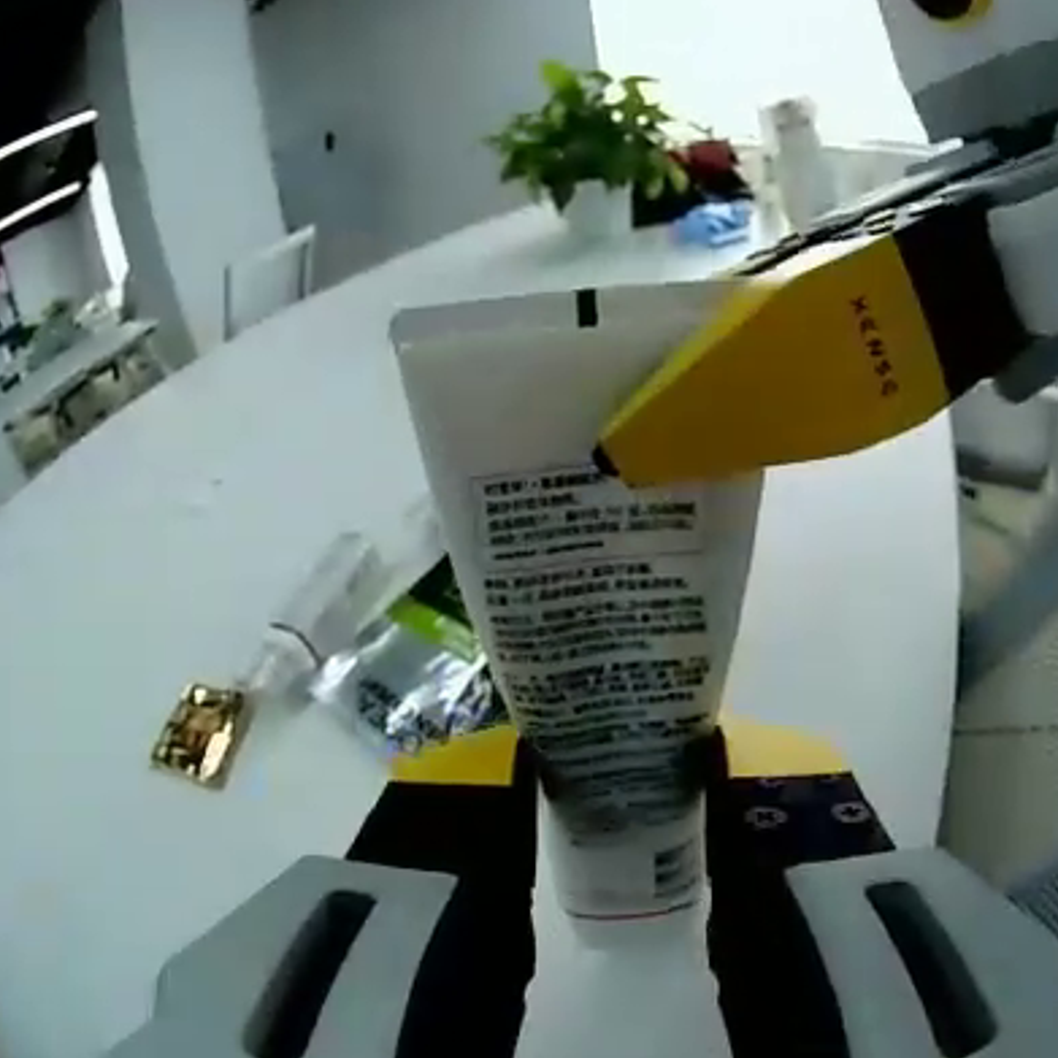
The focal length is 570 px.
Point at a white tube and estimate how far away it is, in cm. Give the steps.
Location: (602, 585)
Endpoints: (473, 621), (746, 578)
Size in the image = √((746 − 473)² + (621 − 578)²) = 276 px
Actual size ≈ 4.3 cm
Distance = focal length × actual size / size in the image = 570 × 4.3 / 276 = 8.9 cm
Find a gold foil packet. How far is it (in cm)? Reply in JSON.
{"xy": [204, 729], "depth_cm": 24.0}
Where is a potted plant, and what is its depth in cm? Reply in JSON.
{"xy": [588, 142], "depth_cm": 88.5}
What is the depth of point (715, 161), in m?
1.273
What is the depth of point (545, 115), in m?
0.901
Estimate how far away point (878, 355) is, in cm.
6.4
